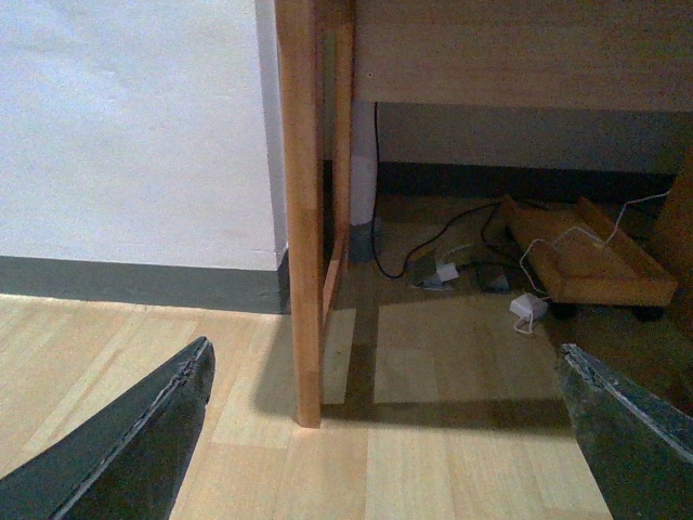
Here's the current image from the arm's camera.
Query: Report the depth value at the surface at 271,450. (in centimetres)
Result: 64.6
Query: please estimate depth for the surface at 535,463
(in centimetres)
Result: 62.7
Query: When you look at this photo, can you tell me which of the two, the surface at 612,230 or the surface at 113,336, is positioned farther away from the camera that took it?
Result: surface at 612,230
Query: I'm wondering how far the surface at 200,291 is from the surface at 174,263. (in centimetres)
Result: 7.9
